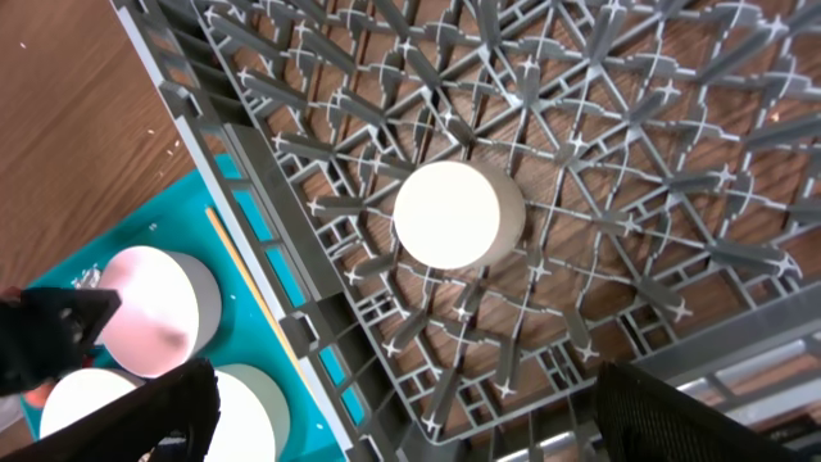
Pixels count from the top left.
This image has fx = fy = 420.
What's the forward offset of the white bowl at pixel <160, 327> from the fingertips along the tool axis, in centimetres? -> 23.2
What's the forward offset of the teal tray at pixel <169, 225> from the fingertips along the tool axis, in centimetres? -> 31.3
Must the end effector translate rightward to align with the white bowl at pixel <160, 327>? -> No
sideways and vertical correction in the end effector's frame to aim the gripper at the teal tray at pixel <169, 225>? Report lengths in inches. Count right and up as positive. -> (-9.6, -3.9)
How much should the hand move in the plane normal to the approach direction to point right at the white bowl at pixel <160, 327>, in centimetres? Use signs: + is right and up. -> (-22.6, -16.7)
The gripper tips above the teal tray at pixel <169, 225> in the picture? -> No
